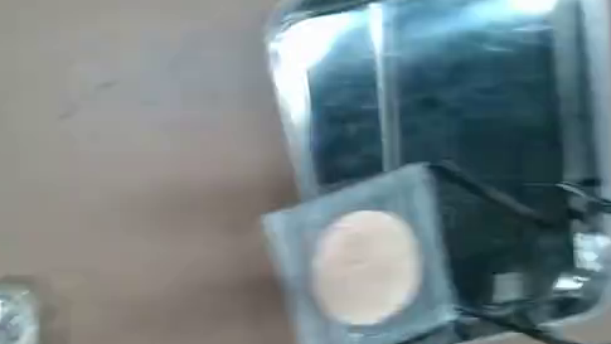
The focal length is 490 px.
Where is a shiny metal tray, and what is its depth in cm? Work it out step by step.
Position in the image: (465, 58)
Edges: (276, 91), (607, 67)
Size in the image = √((607 − 276)² + (91 − 67)²) = 332 px
Actual size ≈ 22.5 cm
Distance from the camera = focal length × actual size ÷ size in the image = 490 × 22.5 ÷ 332 = 33.2 cm
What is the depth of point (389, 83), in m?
0.336
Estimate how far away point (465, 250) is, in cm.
36.2
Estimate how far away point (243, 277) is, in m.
0.368
